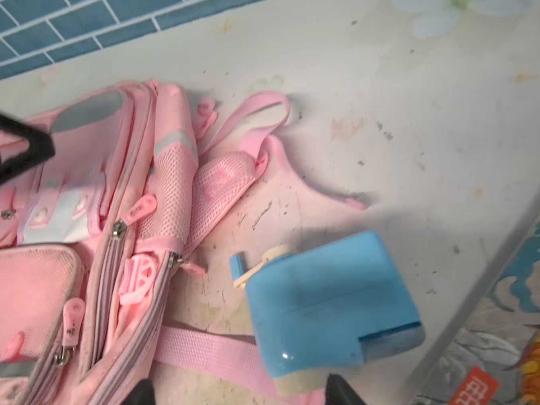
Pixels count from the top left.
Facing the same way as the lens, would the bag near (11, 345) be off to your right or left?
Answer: left
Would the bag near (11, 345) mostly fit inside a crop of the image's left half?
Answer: yes
